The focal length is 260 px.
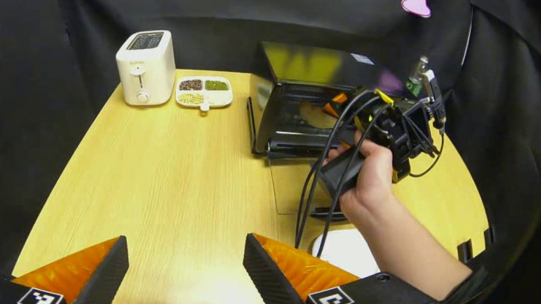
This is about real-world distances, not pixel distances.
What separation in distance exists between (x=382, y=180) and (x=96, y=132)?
0.53 metres

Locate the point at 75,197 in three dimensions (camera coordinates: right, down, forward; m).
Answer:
(-0.317, 0.097, 0.326)

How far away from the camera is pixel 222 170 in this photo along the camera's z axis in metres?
0.46

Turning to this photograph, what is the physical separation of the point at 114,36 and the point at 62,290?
2.802 feet

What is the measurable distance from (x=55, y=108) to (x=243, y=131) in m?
0.60

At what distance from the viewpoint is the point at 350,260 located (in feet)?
1.22

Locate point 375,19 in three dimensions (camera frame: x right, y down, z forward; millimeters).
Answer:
(448, -536, 787)

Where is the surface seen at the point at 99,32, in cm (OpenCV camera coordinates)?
(-52.5, -45.0, 59.2)

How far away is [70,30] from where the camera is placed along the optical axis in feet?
1.67

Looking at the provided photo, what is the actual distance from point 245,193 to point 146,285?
236mm

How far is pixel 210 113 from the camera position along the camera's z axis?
0.58 m

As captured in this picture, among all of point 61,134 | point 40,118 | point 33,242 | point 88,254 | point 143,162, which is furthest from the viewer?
point 61,134

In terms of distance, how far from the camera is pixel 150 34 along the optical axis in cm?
54.8

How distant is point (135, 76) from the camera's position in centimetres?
46.7

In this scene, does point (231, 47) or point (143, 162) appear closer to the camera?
point (143, 162)

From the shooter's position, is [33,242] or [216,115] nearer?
[33,242]

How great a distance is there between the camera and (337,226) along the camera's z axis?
42.2 centimetres

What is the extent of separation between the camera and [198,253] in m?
0.33

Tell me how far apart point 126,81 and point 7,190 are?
0.55 metres

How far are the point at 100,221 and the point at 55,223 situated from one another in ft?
0.27

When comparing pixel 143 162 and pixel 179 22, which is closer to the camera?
pixel 143 162

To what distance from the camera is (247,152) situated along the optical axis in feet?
1.68

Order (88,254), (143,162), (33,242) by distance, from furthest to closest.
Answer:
(143,162)
(33,242)
(88,254)
